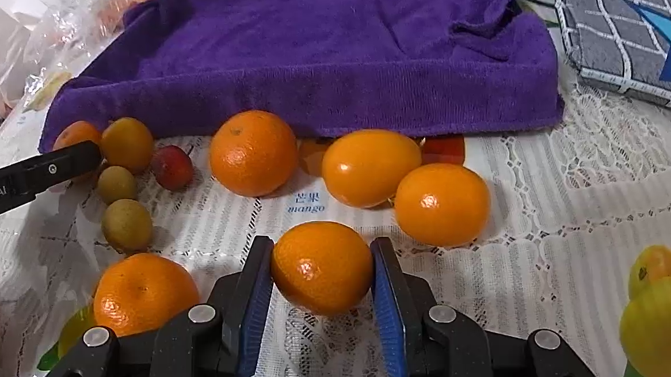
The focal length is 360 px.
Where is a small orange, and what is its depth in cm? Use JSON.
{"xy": [140, 291], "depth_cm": 10.5}
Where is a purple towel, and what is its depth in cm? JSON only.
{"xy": [412, 41], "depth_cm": 21.9}
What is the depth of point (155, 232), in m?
0.17
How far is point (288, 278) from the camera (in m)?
0.10
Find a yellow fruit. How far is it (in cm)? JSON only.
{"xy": [364, 166], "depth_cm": 13.8}
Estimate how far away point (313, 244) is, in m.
0.10
